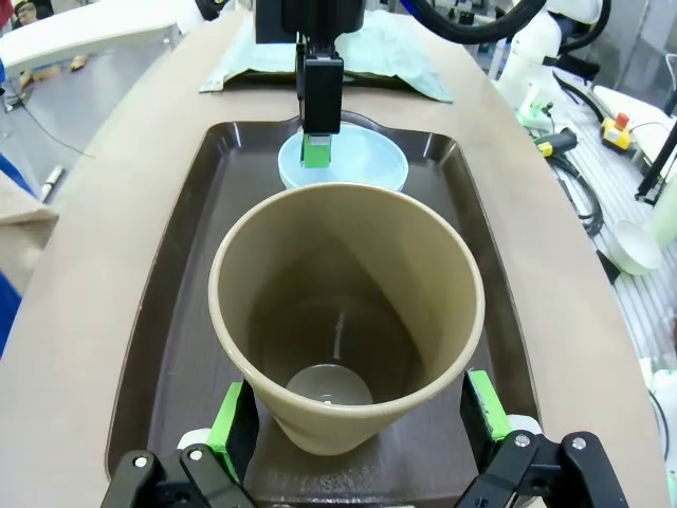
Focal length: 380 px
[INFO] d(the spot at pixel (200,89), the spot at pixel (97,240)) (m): 0.302
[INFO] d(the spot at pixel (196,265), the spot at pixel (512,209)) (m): 0.332
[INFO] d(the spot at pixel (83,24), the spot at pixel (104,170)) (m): 1.008
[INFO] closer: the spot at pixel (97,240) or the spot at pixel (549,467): spot at pixel (549,467)
